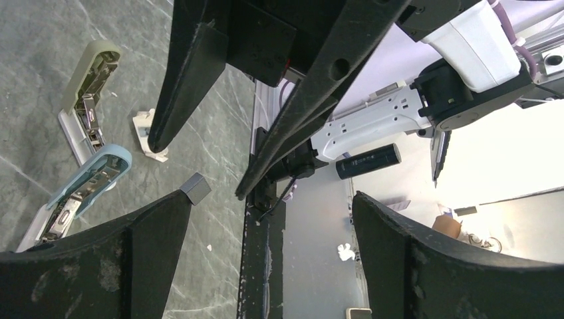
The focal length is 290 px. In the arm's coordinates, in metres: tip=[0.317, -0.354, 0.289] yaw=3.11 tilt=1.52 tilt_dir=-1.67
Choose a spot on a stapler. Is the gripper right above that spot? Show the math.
Stapler: pixel (106, 166)
Going straight down, the gripper lands at: (63, 270)
Offset right in the picture ~ -0.028 m, after correcting for the viewing angle (in raw pixels, the point is right of the landing spot)
Offset up in the picture ~ 0.072 m
Picture right, in the arm's axes = (cos(yaw), sin(yaw)) = (cos(3.11), sin(3.11)) = (-1.000, 0.032)
Picture up, in the arm's axes = (-sin(yaw), cos(yaw)) = (-0.032, -1.000)
Move = offset right * picture right + offset up * picture up = -0.028 * (-1.000, 0.032) + 0.072 * (-0.032, -1.000) = (0.026, -0.073) m
New position = tip + move = (0.317, -0.354) + (0.026, -0.073) = (0.343, -0.427) m
Length of the move = sqrt(0.026**2 + (-0.073)**2) = 0.077 m
Lined up (within 0.02 m)? 0.077 >= 0.02, so no
